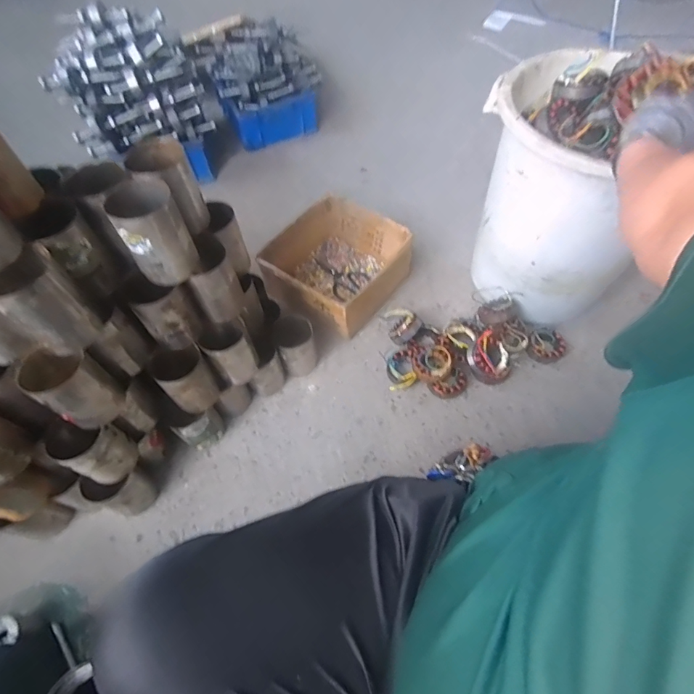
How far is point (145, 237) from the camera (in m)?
0.591
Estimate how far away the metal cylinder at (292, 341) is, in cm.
95.7
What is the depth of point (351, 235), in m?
1.031
